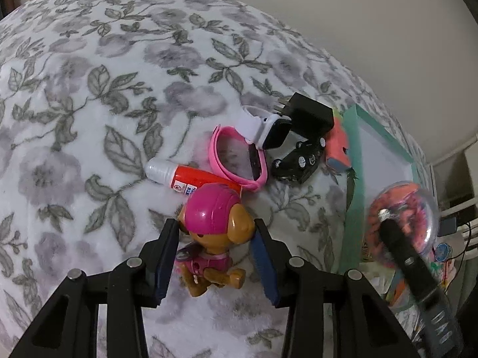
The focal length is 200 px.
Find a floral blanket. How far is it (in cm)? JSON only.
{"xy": [111, 72], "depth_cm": 19.2}
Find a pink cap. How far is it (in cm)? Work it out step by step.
Pixel: (209, 205)
Edge pixels: (198, 233), (221, 183)
Size in the image = √((221 − 198)² + (233 − 183)²) = 55 px
True size ≈ 3.1 cm
Distance from the camera = focal length × true size / size in the image = 200 × 3.1 / 55 = 11.3 cm
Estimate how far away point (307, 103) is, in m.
0.20
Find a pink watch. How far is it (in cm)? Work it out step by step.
Pixel: (256, 156)
Edge pixels: (209, 143), (267, 172)
Size in the image = √((267 − 209)² + (172 − 143)²) = 65 px
True size ≈ 5.6 cm
Distance from the camera = focal length × true size / size in the image = 200 × 5.6 / 65 = 17.2 cm
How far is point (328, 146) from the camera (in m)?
0.22
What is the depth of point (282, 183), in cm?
19.7
